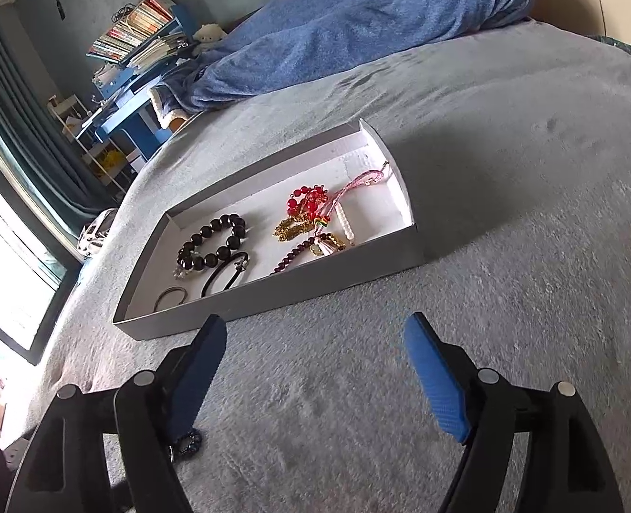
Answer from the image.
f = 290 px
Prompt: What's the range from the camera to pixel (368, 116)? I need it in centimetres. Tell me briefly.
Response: From the viewpoint of this photo, pixel (368, 116) is 39.3 centimetres away.

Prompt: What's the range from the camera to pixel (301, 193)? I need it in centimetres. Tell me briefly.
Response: From the viewpoint of this photo, pixel (301, 193) is 28.5 centimetres away.

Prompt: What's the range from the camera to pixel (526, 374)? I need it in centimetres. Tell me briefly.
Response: From the viewpoint of this photo, pixel (526, 374) is 11.3 centimetres away.

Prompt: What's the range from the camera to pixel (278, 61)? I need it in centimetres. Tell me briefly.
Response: From the viewpoint of this photo, pixel (278, 61) is 79.6 centimetres away.

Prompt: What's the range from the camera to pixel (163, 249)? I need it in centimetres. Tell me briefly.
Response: From the viewpoint of this photo, pixel (163, 249) is 35.0 centimetres away.

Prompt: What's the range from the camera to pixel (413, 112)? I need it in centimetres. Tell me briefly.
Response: From the viewpoint of this photo, pixel (413, 112) is 34.7 centimetres away.

